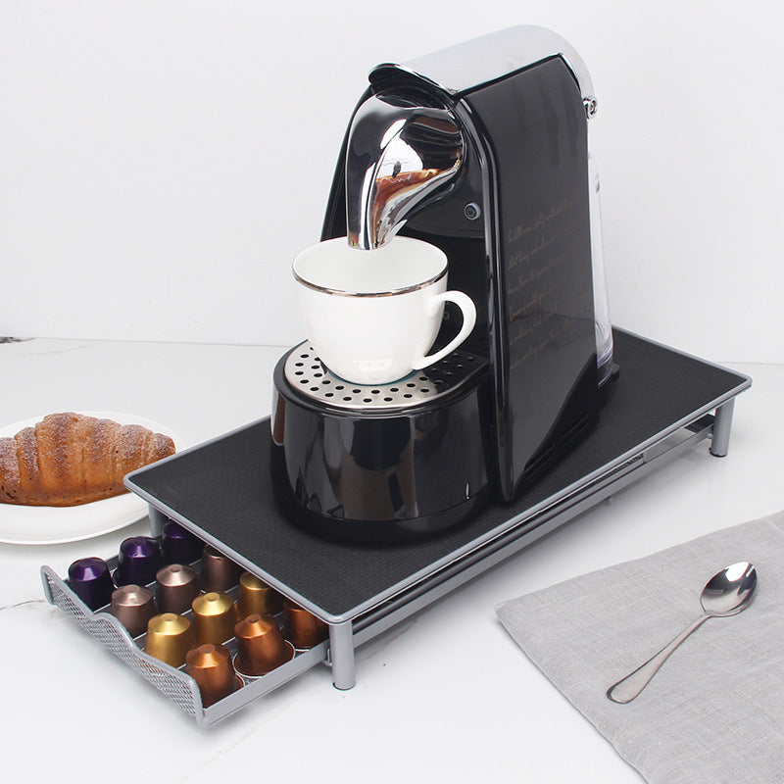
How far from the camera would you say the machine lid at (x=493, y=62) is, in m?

About 0.950 meters.

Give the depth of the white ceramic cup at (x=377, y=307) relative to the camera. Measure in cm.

It's roughly 92.1 centimeters from the lens.

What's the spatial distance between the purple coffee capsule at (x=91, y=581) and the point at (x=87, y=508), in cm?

Close to 12.5 centimeters.

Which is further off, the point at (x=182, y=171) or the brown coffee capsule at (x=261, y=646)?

That's the point at (x=182, y=171).

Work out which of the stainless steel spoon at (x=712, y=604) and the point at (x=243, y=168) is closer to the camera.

Looks like the stainless steel spoon at (x=712, y=604).

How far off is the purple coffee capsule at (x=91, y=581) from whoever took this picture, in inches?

37.6 inches.

